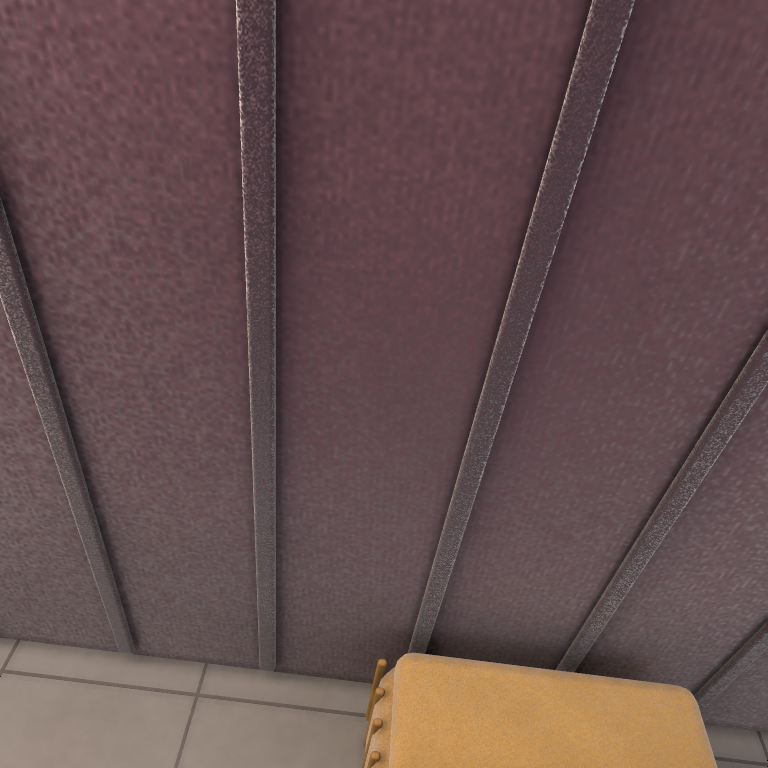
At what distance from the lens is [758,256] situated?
97.0cm

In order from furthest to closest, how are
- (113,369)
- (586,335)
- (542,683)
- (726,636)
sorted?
(726,636)
(542,683)
(113,369)
(586,335)

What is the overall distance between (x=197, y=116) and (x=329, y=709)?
1.73m

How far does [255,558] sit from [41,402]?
645mm

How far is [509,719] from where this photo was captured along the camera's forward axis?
1.47 metres

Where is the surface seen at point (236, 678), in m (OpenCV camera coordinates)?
(-0.466, 0.931, 1.955)

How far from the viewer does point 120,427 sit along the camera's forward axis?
4.320ft

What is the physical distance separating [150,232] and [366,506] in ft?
2.47

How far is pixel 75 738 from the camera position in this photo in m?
1.78

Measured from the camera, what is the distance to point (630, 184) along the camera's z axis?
912 millimetres

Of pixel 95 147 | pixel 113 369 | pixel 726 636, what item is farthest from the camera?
pixel 726 636

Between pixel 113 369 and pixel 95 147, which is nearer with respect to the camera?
pixel 95 147

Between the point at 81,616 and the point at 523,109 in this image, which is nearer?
the point at 523,109

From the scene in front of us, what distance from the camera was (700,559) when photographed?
1464 millimetres

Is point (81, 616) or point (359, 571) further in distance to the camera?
point (81, 616)

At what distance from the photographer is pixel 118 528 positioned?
1.55 metres

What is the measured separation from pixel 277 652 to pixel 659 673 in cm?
114.1

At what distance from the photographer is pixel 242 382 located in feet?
3.98

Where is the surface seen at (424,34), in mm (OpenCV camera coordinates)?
(53, -456, 807)

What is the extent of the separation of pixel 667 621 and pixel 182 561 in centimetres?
129.1

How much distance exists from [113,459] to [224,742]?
0.99 meters

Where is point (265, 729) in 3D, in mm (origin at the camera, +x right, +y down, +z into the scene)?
(-355, 1034, 1852)

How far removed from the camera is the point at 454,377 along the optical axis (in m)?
1.17
